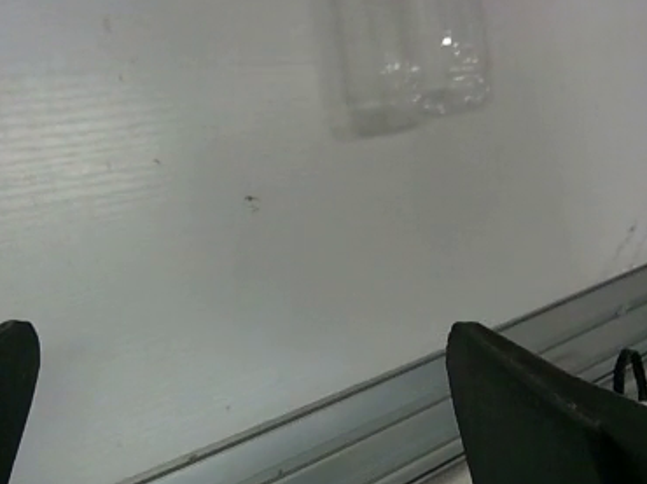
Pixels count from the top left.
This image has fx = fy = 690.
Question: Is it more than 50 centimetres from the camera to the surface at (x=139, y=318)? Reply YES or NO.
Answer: NO

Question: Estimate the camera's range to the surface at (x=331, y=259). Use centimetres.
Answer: That's 37.5 centimetres.

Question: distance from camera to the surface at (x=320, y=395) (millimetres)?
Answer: About 372 millimetres from the camera.

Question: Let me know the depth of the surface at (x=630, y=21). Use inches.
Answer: Somewhere near 21.3 inches.

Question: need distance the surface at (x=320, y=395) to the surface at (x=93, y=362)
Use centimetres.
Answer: About 12.9 centimetres.

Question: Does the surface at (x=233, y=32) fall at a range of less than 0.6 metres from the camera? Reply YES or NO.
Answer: YES

